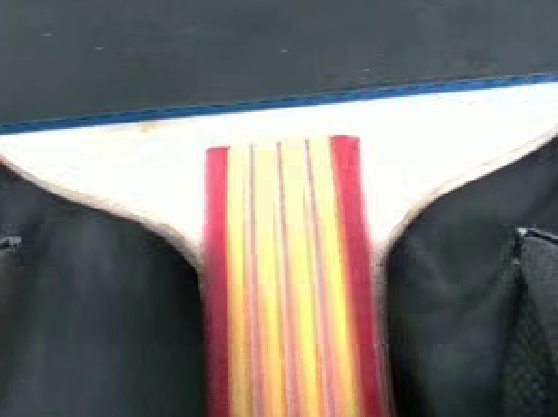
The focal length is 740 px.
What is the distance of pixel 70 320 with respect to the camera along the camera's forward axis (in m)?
0.129

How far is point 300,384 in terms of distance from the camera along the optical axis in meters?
0.108

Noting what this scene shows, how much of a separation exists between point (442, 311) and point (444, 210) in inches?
0.71

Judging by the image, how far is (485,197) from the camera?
12.9cm

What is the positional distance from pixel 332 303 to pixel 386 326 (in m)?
0.011

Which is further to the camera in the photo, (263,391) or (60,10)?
(60,10)

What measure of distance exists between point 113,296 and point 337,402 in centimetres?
4.6

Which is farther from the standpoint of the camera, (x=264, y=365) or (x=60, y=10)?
(x=60, y=10)

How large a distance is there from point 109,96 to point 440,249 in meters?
0.066

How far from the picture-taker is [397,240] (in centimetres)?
12.4

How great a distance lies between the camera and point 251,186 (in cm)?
12.4

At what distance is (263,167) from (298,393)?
0.127 ft

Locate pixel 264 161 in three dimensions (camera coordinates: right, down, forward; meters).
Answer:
(-0.003, -0.008, 0.127)

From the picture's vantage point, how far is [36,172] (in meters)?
0.133

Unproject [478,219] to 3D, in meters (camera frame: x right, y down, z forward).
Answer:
(0.033, 0.002, 0.128)

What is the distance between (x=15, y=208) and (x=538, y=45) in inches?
3.94

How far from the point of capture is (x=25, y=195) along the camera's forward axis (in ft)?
0.447

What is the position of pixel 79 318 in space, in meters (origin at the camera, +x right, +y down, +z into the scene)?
(-0.036, 0.020, 0.129)

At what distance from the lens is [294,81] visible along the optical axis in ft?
0.447

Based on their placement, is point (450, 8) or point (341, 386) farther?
point (450, 8)

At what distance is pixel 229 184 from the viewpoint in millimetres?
125
